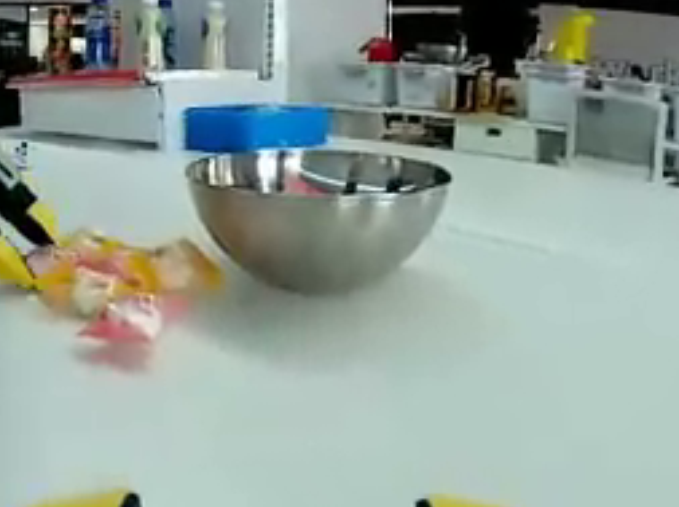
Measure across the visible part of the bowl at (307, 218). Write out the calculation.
Real size ~ 15.9 cm
Opposite edges: (202, 222), (436, 222)
Size in the image = 436 - 202 = 234 px
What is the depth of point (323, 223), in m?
0.343
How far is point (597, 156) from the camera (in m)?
2.168
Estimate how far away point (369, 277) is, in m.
0.392
